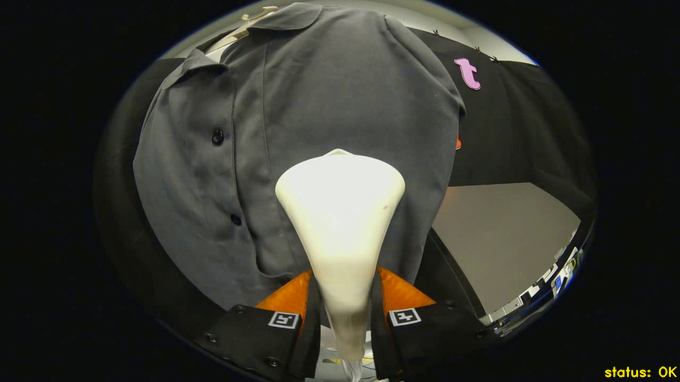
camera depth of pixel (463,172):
928 mm
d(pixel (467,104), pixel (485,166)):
510 mm
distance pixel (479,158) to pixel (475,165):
62 mm
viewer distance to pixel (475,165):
898 mm
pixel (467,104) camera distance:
701 mm
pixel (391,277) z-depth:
108 mm
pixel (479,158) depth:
875 mm
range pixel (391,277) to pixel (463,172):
1141 mm
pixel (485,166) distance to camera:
892 mm
